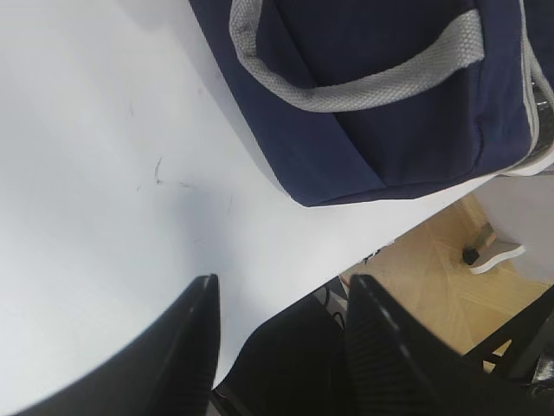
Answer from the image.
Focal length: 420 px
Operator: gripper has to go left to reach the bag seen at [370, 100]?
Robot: Nope.
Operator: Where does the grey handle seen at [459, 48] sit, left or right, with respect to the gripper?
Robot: right
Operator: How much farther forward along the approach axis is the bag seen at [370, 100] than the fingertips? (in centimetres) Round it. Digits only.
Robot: 12
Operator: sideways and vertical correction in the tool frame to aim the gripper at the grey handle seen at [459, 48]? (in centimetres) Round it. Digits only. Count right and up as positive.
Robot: 7, 6
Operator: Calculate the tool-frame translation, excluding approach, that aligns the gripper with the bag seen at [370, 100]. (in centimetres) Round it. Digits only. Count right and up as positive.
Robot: 4, 4
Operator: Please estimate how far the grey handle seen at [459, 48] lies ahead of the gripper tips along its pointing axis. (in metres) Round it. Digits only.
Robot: 0.09
